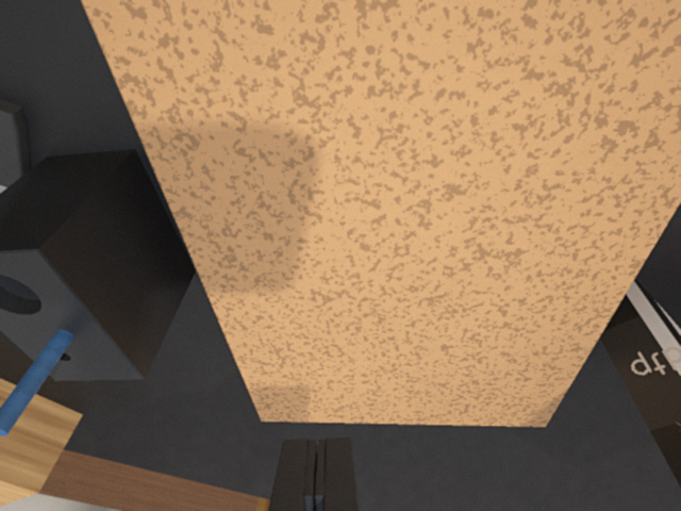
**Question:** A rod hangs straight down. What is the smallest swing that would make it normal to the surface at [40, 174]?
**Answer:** 90 deg.

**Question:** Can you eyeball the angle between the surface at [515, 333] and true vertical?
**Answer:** 90 deg.

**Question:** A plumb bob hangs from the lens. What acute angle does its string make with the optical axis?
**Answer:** 42 deg.

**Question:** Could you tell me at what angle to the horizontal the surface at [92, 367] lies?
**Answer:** 0 deg.

